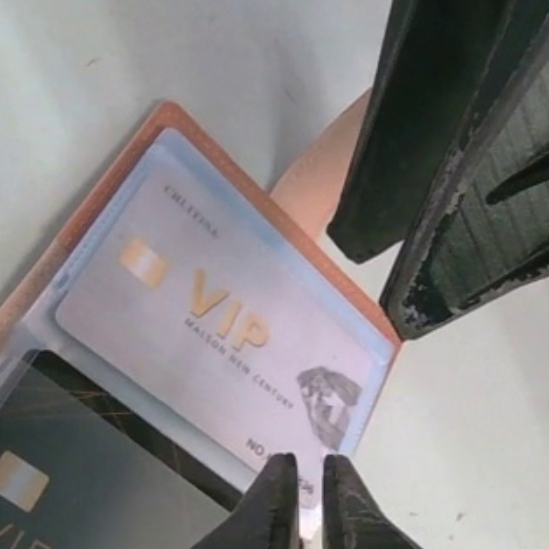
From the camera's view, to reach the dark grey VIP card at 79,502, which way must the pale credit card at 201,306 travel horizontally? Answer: Left
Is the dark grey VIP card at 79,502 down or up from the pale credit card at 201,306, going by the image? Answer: Down
